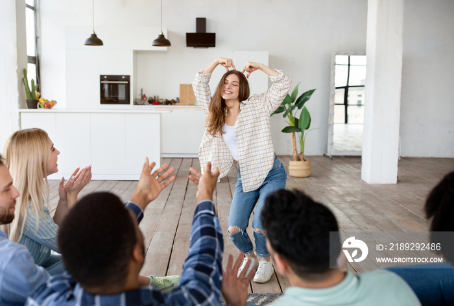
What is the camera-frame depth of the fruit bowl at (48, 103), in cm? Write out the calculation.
Edges: (38, 100), (56, 103)
Real span across the line of sight ≈ 25.6 cm
Apparent span = √((56 − 38)² + (103 − 100)²) = 18 px
Focal length ≈ 430 px
Depth = focal length × real span / apparent span = 430 × 25.6 / 18 = 611.6 cm
